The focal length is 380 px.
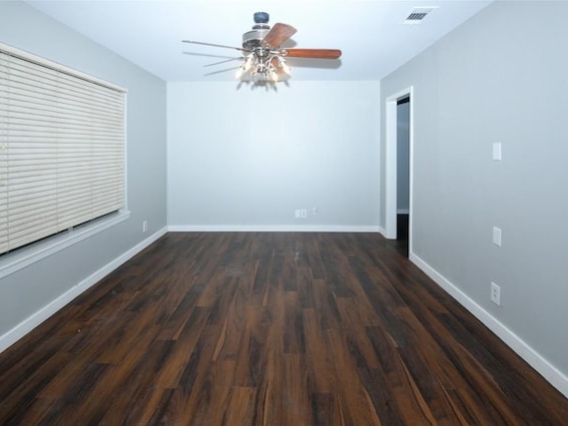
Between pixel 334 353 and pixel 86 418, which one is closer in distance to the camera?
pixel 86 418

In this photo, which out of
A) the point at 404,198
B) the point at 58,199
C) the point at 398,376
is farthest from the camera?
the point at 404,198

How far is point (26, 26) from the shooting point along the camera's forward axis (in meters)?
2.73

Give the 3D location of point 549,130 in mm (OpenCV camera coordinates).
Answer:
(1489, -465, 2160)

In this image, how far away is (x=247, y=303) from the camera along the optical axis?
327cm

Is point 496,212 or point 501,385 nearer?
point 501,385

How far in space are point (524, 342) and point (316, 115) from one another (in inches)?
175

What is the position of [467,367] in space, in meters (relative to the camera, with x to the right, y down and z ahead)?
(1.08, 0.91, 2.27)

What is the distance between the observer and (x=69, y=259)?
3329 mm

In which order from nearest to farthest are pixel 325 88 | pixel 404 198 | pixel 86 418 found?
pixel 86 418 → pixel 325 88 → pixel 404 198

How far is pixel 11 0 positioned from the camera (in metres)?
2.57

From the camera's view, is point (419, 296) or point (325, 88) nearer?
point (419, 296)

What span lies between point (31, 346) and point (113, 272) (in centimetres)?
161

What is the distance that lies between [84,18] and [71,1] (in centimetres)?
36

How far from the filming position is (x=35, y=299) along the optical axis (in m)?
2.85

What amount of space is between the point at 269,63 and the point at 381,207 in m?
3.61

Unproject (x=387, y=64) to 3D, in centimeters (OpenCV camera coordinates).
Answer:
(130, -186, 480)

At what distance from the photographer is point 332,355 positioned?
242cm

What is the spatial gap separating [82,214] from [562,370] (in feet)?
12.5

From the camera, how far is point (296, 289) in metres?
3.61

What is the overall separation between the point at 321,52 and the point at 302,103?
10.3 feet

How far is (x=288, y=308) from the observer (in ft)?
10.4

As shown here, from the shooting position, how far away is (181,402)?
6.43ft
